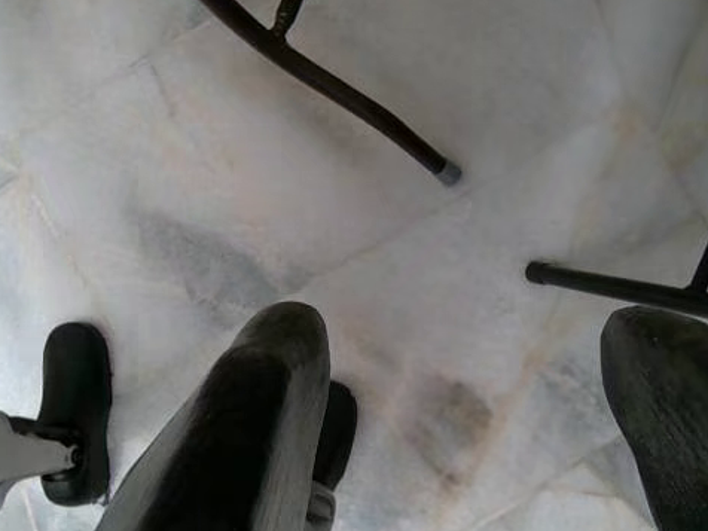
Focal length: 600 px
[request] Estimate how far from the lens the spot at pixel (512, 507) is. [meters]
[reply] About 0.638 metres
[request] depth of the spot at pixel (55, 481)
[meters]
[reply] About 0.588 metres
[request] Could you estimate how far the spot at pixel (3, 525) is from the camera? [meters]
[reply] About 0.661 metres
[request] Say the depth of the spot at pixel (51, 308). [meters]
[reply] About 0.681 metres
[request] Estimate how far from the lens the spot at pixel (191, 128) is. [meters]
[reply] About 0.691 metres
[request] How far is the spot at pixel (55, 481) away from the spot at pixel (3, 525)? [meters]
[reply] About 0.140 metres
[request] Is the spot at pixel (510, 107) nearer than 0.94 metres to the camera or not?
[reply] Yes
